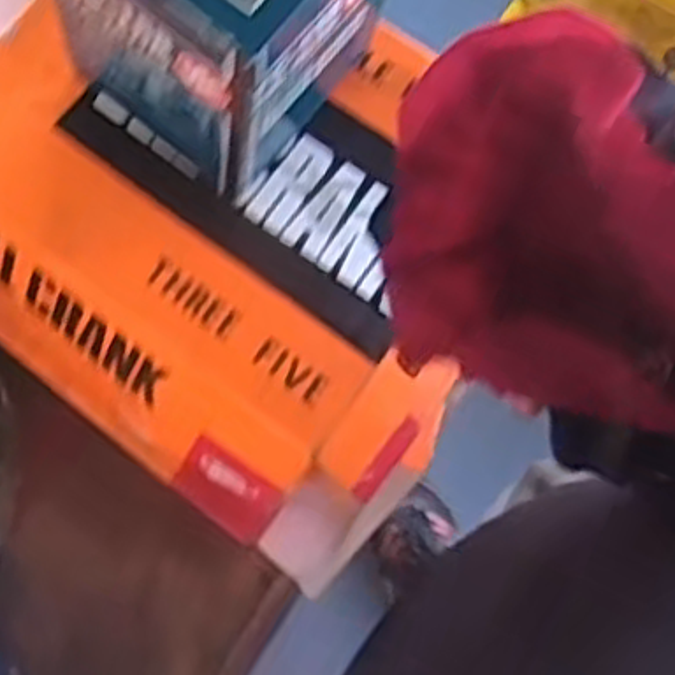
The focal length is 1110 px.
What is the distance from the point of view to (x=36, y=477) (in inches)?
23.40

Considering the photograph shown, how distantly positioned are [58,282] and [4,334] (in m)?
0.068

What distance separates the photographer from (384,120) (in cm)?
51.6

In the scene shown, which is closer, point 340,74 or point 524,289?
point 524,289

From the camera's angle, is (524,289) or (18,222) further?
(18,222)

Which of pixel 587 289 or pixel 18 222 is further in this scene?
pixel 18 222

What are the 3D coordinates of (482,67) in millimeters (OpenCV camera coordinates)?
(46, -86, 353)

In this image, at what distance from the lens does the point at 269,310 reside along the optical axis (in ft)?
1.606

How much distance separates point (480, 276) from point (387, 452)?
162mm

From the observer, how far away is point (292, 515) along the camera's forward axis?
547 mm

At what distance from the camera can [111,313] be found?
1.616ft

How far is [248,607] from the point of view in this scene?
1.974 ft

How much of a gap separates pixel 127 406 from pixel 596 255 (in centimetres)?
24.4

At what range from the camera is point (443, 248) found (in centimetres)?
38.1

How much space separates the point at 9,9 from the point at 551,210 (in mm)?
275

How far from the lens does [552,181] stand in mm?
385

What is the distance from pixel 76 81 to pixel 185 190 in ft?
0.241

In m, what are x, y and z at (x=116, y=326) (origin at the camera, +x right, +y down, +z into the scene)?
(-0.099, -0.005, 0.495)

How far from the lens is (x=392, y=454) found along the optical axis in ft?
1.724

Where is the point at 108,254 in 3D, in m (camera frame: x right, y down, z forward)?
(-0.101, -0.037, 0.483)

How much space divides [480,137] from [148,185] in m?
0.186
